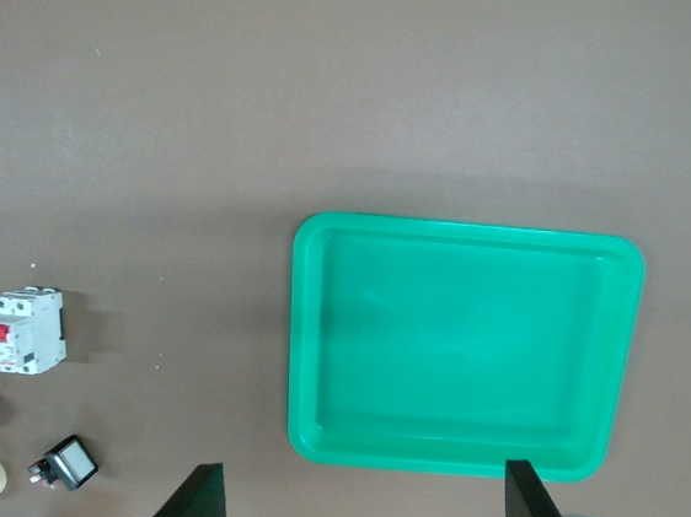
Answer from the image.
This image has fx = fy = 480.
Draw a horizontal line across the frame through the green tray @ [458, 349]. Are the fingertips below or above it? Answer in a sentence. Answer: The fingertips appear below the green tray @ [458, 349] in the frame.
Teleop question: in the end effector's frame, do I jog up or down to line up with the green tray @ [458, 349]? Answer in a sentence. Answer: It's down in the gripper's frame.
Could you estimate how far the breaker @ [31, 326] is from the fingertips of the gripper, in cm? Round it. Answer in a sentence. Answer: The breaker @ [31, 326] is 44 centimeters away.
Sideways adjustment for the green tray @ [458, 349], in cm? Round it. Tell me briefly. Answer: Roughly 8 centimeters right.
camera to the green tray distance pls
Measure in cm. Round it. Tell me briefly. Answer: 50 centimeters, roughly.
